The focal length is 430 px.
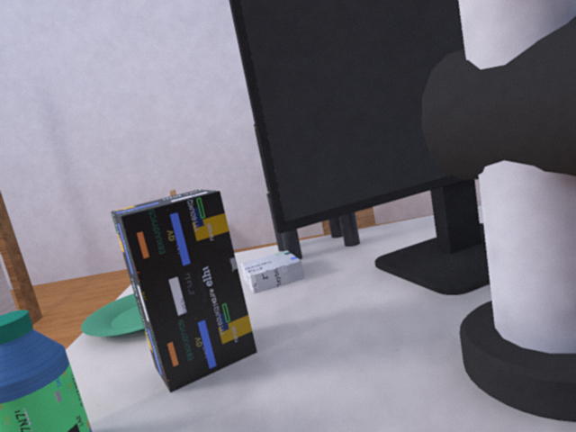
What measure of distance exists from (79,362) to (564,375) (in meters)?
0.484

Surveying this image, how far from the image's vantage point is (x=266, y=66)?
445mm

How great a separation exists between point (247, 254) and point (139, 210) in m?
0.447

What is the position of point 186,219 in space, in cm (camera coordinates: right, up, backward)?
(-9.3, -0.3, -39.4)

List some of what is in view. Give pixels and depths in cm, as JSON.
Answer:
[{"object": "box", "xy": [272, 271], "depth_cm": 61.0}]

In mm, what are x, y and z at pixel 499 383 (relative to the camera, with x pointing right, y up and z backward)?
(146, -116, -296)

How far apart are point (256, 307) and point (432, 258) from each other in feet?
0.802

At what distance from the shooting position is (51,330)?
244.5cm

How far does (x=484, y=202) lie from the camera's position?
30.8 cm

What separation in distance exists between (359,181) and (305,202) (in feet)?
0.239

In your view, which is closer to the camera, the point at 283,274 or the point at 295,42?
the point at 295,42

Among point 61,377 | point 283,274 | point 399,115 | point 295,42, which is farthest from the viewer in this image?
point 283,274

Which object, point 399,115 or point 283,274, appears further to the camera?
point 283,274

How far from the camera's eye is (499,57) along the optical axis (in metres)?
0.261

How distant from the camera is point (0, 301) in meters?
1.413

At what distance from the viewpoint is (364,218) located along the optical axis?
2.781 m

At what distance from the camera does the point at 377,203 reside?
515mm

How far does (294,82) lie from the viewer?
0.459m
